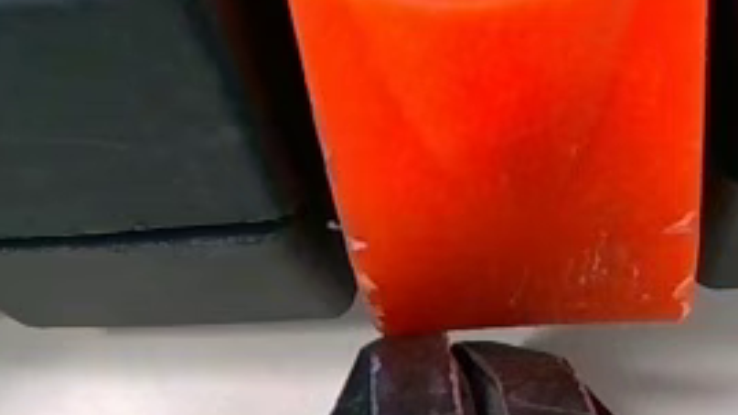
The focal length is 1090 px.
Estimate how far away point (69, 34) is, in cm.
7.3
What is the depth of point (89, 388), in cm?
12.4
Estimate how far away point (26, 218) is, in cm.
9.5
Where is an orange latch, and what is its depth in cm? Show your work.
Location: (511, 111)
Edges: (321, 136), (702, 91)
Apparent span = sqrt((702 - 321)**2 + (136 - 91)**2) = 384 px
True span ~ 2.8 cm
Distance = focal length * true span / apparent span = 1090 * 2.8 / 384 = 7.9 cm
